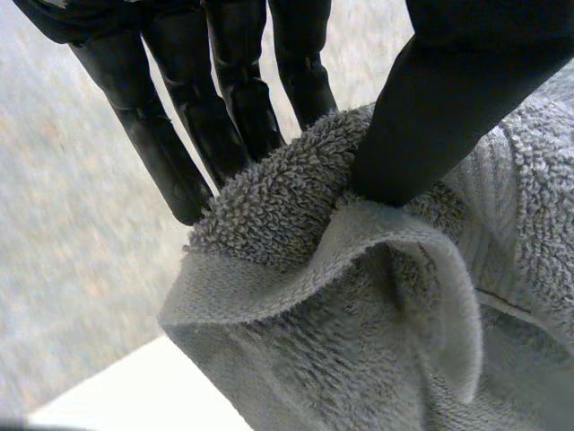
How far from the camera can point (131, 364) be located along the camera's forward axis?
61.5 centimetres

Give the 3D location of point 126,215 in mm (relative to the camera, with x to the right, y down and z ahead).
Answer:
(-287, -6, 622)

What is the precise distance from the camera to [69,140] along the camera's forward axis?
573 mm

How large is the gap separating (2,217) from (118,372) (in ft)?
1.029

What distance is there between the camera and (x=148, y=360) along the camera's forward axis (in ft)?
1.989

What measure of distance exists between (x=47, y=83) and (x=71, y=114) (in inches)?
2.11

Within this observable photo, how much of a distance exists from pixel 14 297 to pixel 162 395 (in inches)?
11.62

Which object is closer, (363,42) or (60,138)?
(60,138)

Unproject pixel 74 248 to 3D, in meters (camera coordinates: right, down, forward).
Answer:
(-0.360, 0.050, 0.591)

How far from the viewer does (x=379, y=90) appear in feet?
2.759

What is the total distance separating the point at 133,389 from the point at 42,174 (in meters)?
0.369

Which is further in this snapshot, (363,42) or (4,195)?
(363,42)

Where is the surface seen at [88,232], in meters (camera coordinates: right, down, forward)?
(-0.341, 0.023, 0.598)

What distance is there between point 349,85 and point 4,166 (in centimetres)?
67.4

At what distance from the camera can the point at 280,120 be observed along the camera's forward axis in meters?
0.735

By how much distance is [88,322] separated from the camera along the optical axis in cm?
61.0

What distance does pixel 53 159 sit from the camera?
56.6 centimetres

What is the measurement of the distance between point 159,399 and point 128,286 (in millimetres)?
219

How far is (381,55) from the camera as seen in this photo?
0.833m

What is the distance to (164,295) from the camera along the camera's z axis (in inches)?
26.11
